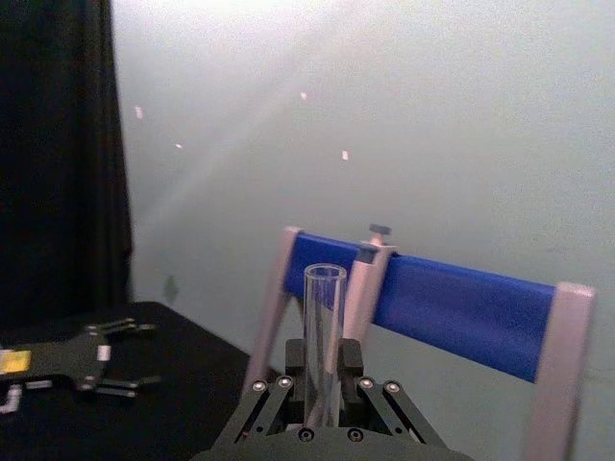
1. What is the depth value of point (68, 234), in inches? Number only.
36.3
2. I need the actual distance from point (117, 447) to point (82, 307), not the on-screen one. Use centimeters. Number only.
62.9
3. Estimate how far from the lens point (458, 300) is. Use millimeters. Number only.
302
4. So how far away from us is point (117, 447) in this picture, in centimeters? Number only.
44.9
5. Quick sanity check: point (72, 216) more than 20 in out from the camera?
Yes
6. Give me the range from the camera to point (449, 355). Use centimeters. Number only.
43.3
